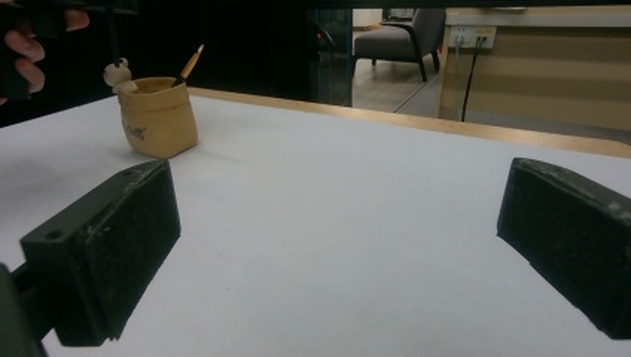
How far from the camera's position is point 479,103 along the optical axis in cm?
144.8

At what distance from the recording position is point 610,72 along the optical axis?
1.17 metres

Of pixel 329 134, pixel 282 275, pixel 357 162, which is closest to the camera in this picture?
pixel 282 275

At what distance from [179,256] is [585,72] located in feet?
5.08

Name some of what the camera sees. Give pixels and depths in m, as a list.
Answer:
- chair (395, 39): 3.122 m
- cup (159, 121): 0.351 m

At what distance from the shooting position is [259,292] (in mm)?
204

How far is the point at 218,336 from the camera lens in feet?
0.58

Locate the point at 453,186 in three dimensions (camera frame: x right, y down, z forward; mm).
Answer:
(125, 8, 294)

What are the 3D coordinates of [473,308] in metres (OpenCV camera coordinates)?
(0.091, 0.074, 0.184)

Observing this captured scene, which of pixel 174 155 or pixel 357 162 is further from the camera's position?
pixel 174 155

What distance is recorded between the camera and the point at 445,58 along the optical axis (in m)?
1.43

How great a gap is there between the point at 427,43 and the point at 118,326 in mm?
3731

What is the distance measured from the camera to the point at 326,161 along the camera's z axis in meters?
0.35

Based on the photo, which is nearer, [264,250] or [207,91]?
[264,250]

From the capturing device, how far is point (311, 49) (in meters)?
1.56

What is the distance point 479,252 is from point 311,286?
118 mm

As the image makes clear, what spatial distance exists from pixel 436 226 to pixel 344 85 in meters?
1.97

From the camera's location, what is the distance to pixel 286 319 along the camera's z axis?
18.6cm
